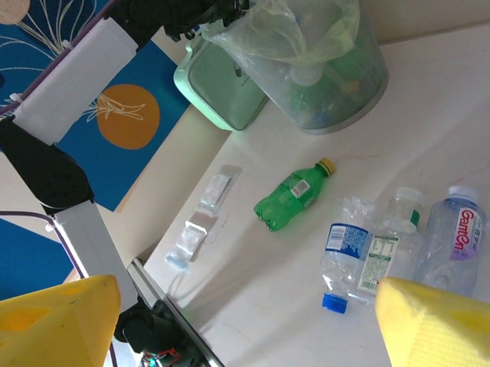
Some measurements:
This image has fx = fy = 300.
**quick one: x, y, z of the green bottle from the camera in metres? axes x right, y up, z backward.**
(0.095, -0.009, -0.503)

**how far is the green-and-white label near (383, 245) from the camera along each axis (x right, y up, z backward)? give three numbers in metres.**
(0.167, -0.073, -0.357)

